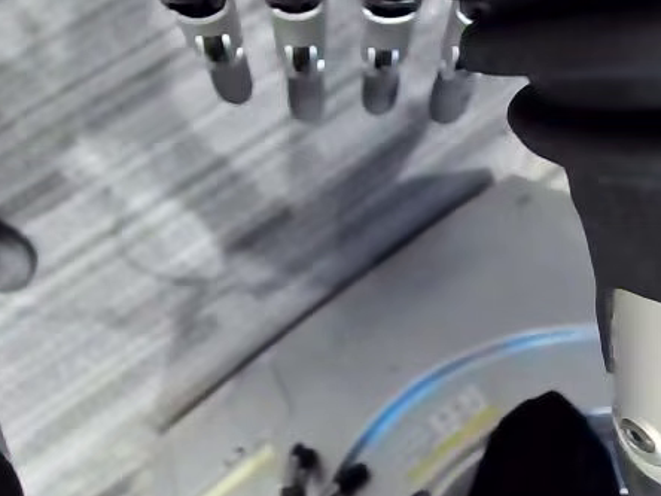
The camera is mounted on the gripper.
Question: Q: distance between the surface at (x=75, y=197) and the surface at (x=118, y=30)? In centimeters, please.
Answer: 16.2 cm.

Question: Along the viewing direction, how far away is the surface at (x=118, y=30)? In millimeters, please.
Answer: 391 mm.

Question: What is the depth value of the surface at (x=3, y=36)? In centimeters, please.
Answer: 36.5 cm.

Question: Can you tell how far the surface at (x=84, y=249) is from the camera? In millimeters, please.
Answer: 460 mm.

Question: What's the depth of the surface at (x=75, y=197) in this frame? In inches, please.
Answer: 17.2 in.

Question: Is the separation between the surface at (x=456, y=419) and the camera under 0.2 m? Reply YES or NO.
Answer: NO.

